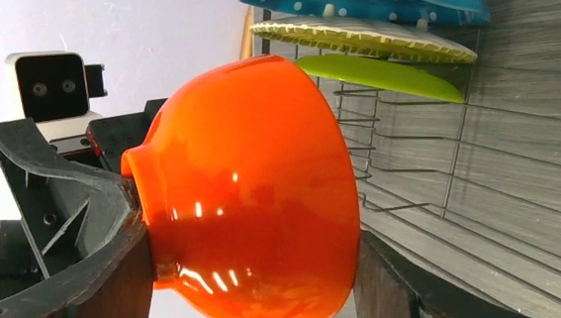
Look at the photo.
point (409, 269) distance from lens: 10.2 centimetres.
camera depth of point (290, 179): 12.5 centimetres.
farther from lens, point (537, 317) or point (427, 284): Point (537, 317).
